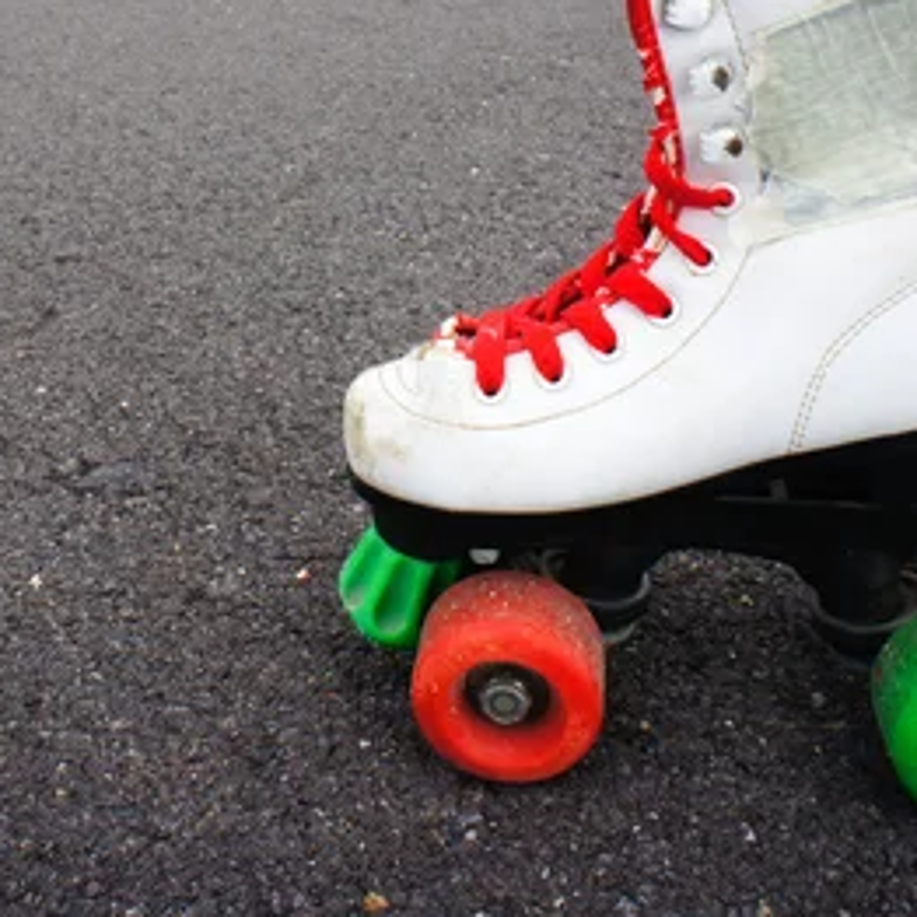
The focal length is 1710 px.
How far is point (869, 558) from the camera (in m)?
0.551
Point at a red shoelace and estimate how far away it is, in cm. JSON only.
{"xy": [596, 278], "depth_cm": 57.8}
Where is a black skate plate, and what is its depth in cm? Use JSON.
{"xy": [782, 505], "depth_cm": 55.3}
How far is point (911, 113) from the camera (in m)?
0.525
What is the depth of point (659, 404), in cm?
53.9
